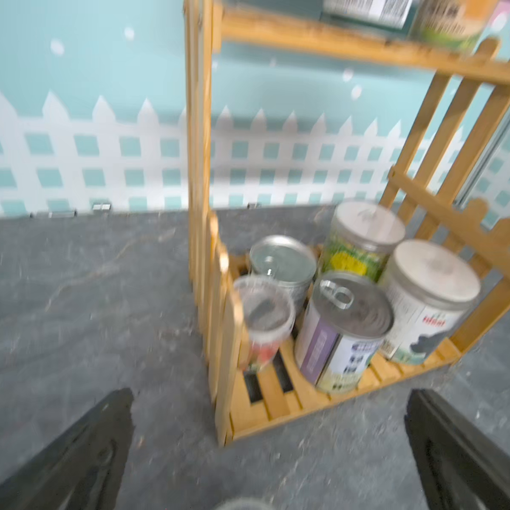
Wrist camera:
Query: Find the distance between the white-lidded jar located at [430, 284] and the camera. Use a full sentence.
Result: Along the camera's viewing axis, the white-lidded jar located at [430, 284] is 0.262 m out.
